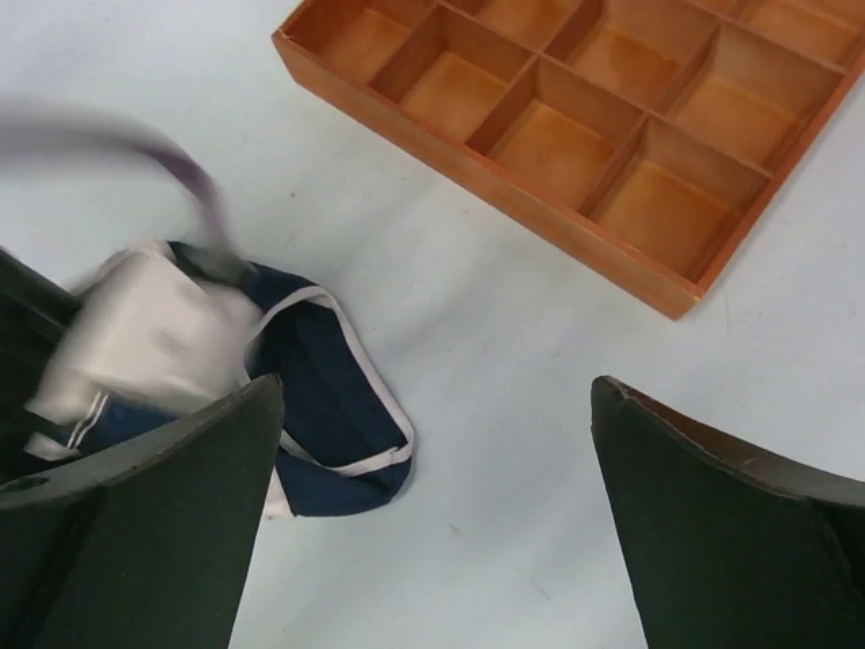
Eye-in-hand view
how far do I still have to push forward to be even with the tray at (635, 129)
Give it in cm. Answer in a sentence. In the gripper's forward direction, the gap from the tips to the tray measures 22.6 centimetres.
left/right distance from the fingertips to the tray
Give it in cm. Answer in a sentence. I need to move sideways to line up with the tray, and the move is 12.6 centimetres right.
